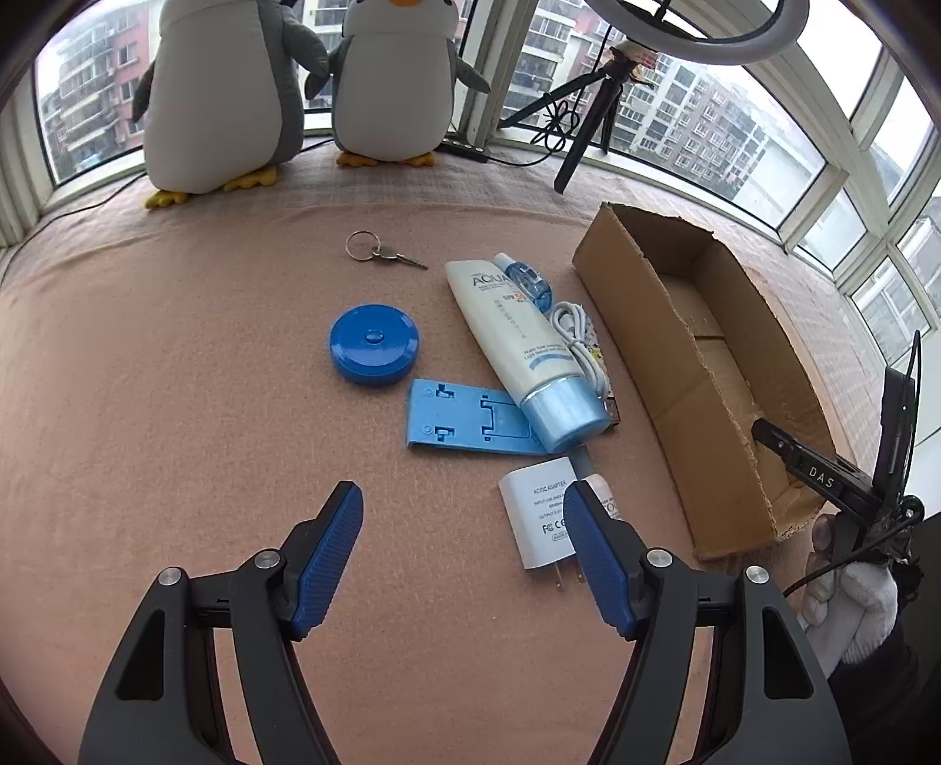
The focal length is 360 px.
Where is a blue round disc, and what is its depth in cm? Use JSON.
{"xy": [374, 341], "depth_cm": 18.5}
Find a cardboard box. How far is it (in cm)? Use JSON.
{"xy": [700, 357], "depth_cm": 16.5}
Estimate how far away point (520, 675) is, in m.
0.129
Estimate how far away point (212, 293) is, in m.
0.193
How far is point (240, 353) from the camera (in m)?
0.179
